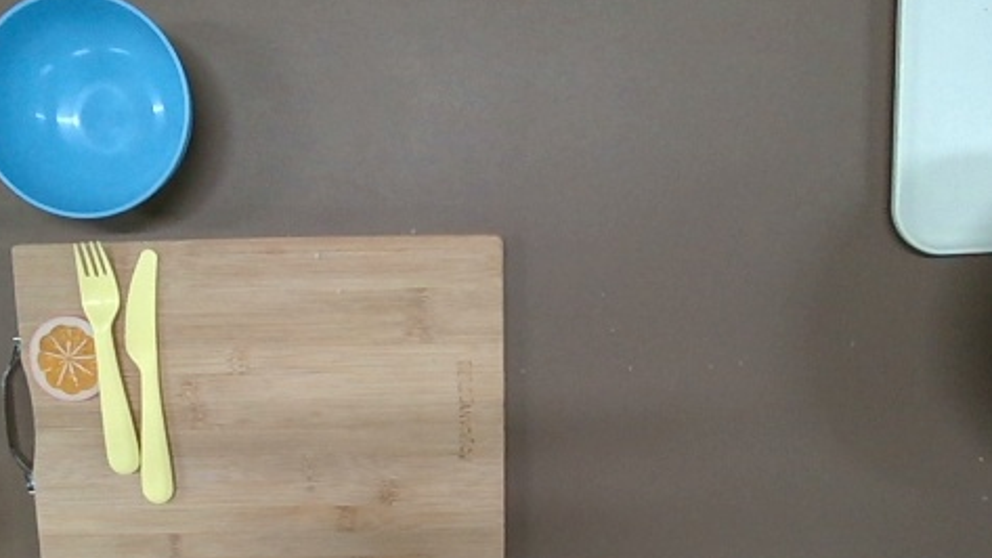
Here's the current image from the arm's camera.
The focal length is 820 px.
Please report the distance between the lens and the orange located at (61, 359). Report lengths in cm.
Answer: 55.3 centimeters
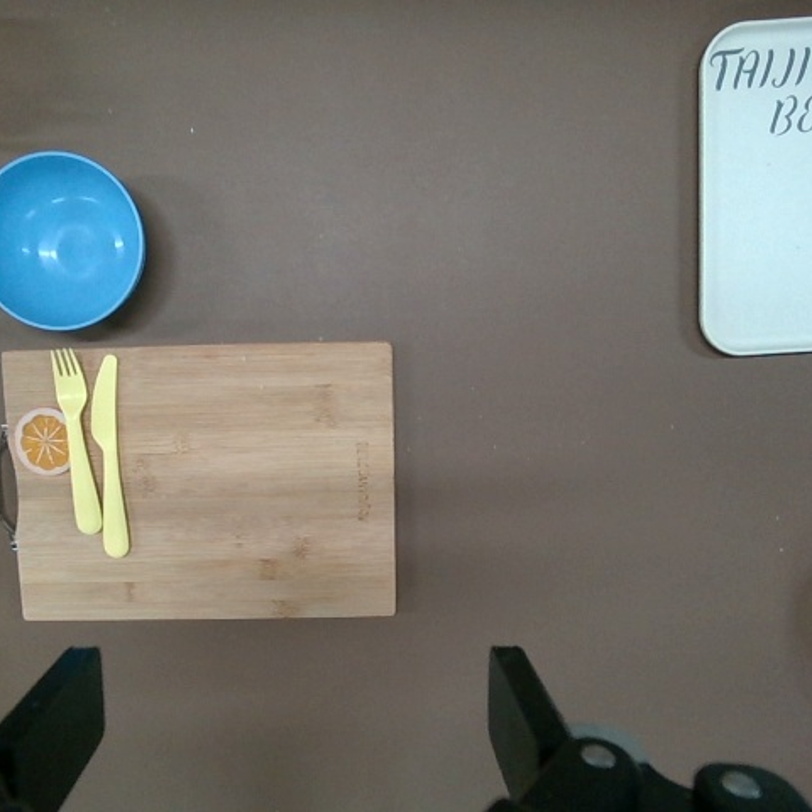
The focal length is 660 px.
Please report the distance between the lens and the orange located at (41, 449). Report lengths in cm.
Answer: 55.8 centimeters
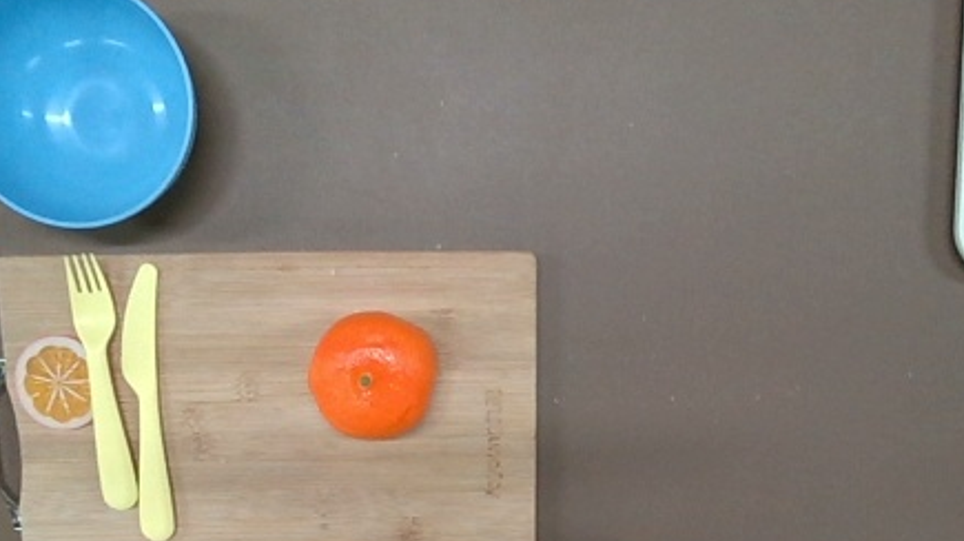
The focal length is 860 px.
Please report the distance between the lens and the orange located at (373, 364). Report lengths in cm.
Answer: 47.8 centimeters
